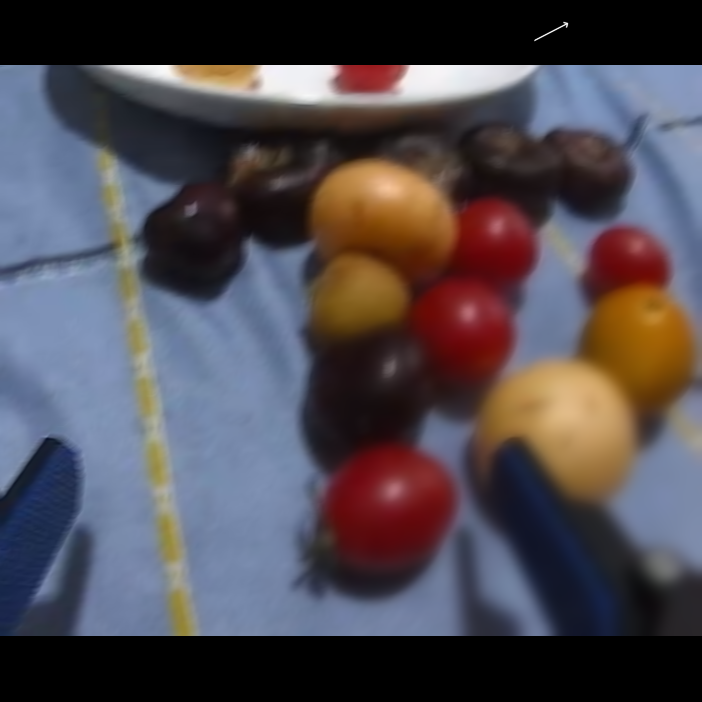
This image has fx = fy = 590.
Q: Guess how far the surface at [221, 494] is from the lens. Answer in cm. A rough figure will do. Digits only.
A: 14
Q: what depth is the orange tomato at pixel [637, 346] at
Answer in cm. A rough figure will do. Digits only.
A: 15
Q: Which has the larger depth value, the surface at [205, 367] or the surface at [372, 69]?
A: surface at [372, 69]
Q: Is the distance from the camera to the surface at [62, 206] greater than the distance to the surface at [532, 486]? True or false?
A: True.
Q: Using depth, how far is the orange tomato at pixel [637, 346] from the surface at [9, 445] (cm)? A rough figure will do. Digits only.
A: 17
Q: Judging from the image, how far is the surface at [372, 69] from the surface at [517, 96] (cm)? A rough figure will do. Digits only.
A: 9
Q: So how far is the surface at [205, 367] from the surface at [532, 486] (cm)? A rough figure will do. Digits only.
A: 10
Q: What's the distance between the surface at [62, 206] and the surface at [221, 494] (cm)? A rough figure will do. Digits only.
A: 12
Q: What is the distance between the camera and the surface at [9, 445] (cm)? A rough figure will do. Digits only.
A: 14
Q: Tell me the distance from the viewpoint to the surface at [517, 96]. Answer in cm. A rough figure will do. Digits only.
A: 27
